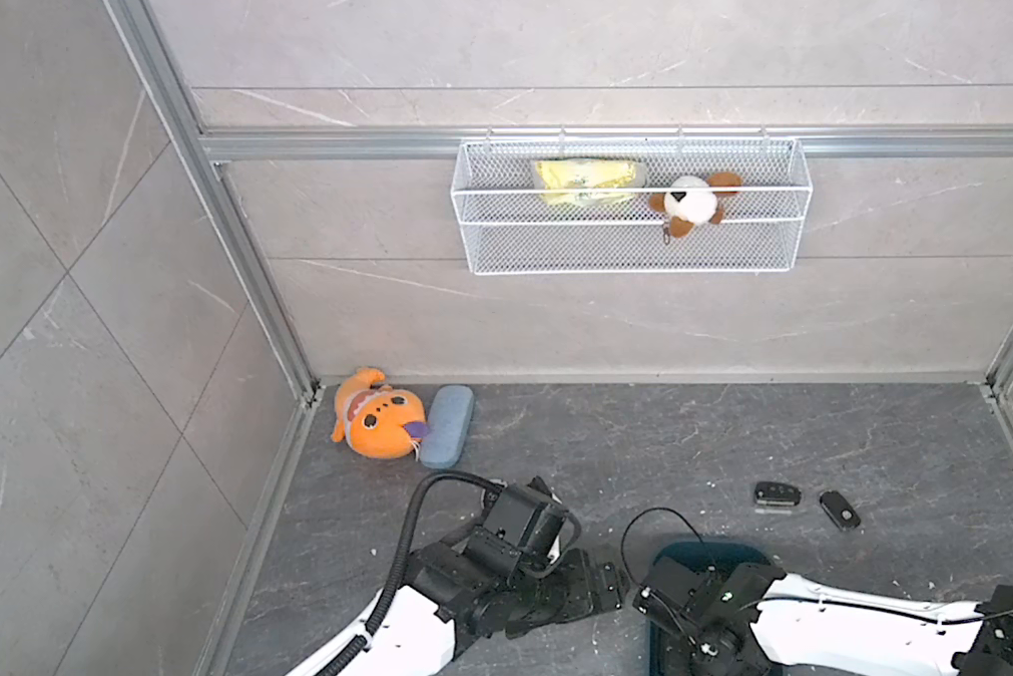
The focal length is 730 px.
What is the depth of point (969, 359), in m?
1.257
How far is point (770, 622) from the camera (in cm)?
60.2
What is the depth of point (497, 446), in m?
1.148
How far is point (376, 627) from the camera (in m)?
0.515
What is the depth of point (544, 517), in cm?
63.5
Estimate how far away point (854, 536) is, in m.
1.043
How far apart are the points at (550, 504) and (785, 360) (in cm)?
72.8
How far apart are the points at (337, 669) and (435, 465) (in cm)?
63.5
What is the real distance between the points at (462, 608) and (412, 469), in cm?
60.3
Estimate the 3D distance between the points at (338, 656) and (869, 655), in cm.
37.8
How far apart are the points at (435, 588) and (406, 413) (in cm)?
57.4
